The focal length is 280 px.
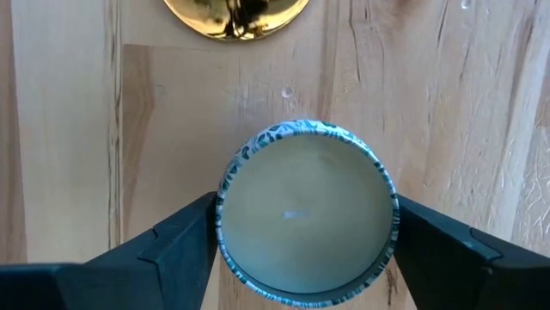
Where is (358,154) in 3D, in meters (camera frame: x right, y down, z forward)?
(0.024, 0.000, 0.086)

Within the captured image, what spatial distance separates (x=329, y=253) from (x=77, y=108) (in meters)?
0.119

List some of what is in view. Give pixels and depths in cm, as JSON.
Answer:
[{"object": "small round candle tin", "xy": [306, 211], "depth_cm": 9.4}]

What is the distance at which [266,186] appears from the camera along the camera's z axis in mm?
91

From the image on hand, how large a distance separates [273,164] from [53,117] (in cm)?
10.2

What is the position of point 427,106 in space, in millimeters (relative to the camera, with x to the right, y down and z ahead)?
(64, -21, 120)

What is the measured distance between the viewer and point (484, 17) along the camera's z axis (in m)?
0.115

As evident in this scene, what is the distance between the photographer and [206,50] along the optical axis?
0.116m

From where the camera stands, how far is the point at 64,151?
121 mm

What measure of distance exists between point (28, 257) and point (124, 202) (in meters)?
0.053

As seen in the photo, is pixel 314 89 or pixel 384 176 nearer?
pixel 384 176

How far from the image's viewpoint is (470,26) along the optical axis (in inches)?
4.55

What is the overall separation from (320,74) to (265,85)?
0.024 meters

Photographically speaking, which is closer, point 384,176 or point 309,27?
point 384,176

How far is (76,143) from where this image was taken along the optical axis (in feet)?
0.395

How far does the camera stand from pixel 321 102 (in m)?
0.119

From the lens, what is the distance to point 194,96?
0.118m

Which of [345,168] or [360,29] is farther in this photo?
[360,29]
